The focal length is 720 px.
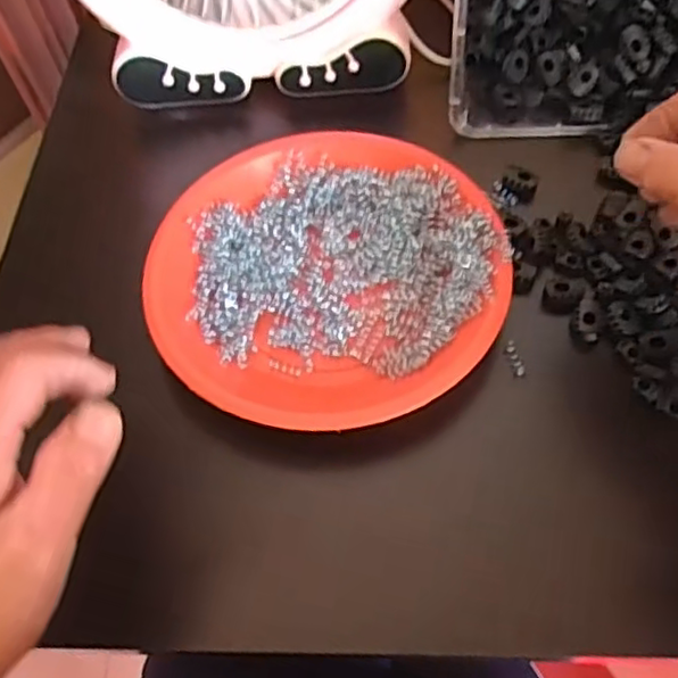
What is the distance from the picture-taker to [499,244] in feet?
1.267

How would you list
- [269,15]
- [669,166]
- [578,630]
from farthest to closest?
[269,15], [578,630], [669,166]

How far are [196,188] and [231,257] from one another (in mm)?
53

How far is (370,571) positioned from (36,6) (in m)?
0.516

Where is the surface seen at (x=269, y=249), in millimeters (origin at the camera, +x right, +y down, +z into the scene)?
(-41, -52, 418)

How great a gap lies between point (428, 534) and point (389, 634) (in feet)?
0.182

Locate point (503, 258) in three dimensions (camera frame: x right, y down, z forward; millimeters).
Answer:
(88, -43, 382)

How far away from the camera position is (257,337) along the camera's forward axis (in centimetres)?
39.3

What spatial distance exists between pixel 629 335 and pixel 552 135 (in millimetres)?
157

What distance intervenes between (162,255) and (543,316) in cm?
21.9

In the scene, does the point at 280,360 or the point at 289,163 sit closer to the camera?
the point at 280,360

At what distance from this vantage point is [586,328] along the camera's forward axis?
1.261 feet

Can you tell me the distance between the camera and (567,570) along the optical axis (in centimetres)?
37.8

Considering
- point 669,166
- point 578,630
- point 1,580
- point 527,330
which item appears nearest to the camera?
point 1,580

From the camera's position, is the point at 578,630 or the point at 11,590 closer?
the point at 11,590

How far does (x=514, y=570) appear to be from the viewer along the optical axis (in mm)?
382

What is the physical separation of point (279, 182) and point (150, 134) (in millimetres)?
134

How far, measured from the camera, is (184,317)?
1.285 feet

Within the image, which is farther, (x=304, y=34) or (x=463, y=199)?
(x=304, y=34)

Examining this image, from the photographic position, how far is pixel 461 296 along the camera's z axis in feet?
1.248

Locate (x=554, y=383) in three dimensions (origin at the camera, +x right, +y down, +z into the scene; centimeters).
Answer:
(12.0, 2.5, 39.7)

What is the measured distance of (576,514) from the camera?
38.4 cm

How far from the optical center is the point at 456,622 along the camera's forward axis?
376 mm
